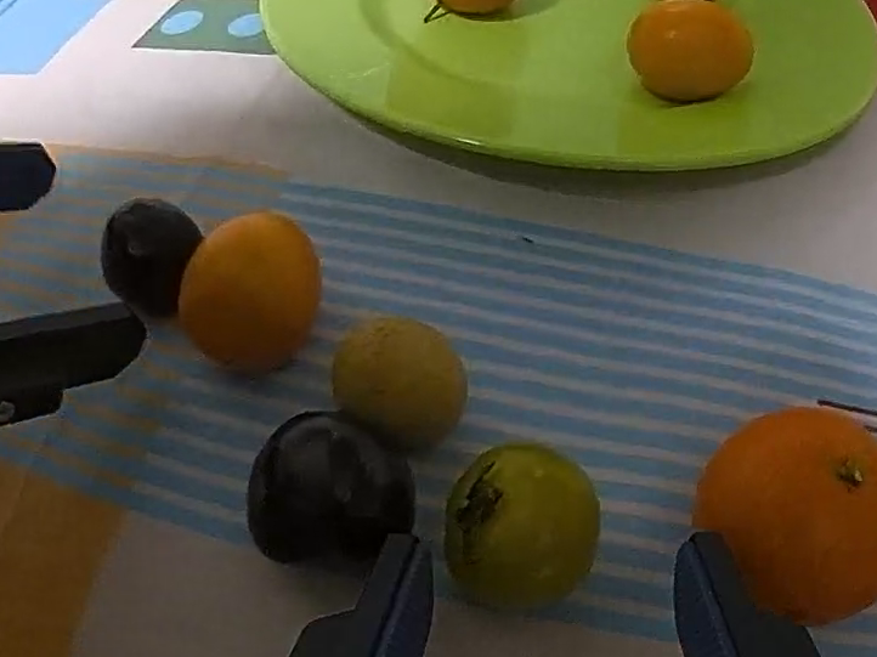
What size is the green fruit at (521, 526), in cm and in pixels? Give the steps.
Physical size ≈ 2.8 cm
Endpoints: (521, 443), (521, 609)
Size in pixels = 609 - 443 = 166 px
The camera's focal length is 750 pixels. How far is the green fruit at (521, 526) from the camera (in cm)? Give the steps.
Distance from the camera = focal length · physical size / size in pixels = 750 · 2.8 / 166 = 12.7 cm
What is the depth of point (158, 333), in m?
0.159
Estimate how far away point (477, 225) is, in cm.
18.7
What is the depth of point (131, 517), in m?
0.134
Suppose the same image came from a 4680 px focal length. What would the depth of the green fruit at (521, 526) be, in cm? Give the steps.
Distance from the camera = focal length · physical size / size in pixels = 4680 · 2.8 / 166 = 78.9 cm
